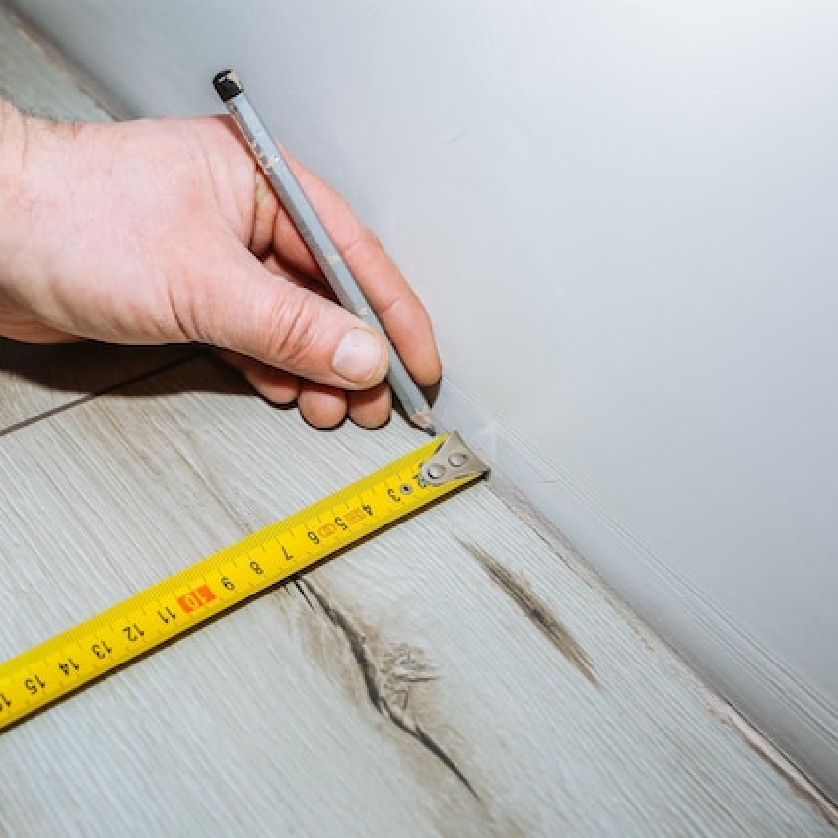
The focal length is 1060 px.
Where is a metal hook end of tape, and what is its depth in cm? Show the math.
Position in the image: (452, 462)
Edges: (420, 472), (476, 456)
Span in pixels = √((476 - 420)² + (472 - 456)²) = 58 px
Real span ≈ 1.8 cm
Distance = focal length · real span / span in pixels = 1060 · 1.8 / 58 = 32.9 cm
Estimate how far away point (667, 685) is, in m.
0.299
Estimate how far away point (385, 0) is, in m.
0.307
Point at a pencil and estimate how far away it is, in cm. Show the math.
Position in the image: (318, 235)
Edges: (219, 73), (432, 432)
Span in pixels = √((432 - 219)² + (432 - 73)²) = 417 px
Real span ≈ 12.8 cm
Distance = focal length · real span / span in pixels = 1060 · 12.8 / 417 = 32.5 cm
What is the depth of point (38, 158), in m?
0.315
